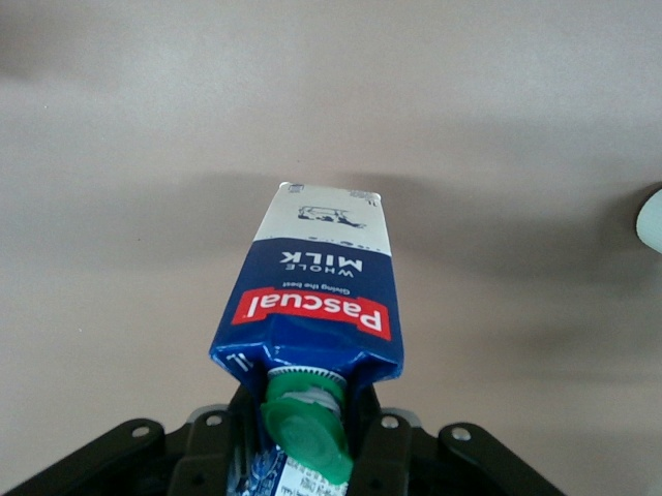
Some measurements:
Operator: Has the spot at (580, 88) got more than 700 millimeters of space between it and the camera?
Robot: no
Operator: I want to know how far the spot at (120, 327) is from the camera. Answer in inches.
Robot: 19.8 inches
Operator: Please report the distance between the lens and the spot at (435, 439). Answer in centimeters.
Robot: 11.5 centimeters
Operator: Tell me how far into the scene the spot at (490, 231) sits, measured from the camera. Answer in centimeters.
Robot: 45.2 centimeters
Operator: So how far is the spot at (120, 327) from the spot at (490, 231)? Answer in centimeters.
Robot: 46.5 centimeters
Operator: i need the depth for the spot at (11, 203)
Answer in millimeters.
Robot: 447 millimeters
